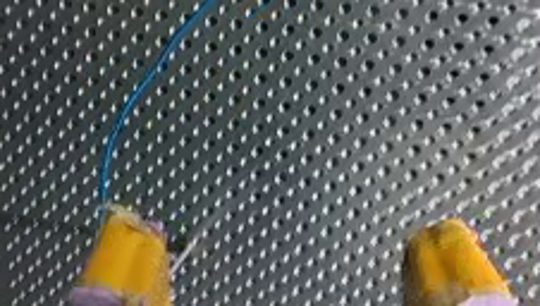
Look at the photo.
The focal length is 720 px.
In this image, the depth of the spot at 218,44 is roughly 53.8 cm.
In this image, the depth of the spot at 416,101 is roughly 51.4 cm.
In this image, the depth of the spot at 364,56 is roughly 51.2 cm.
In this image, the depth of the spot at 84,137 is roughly 60.1 cm.
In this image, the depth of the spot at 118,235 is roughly 12.7 cm.
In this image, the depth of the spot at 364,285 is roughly 58.1 cm.
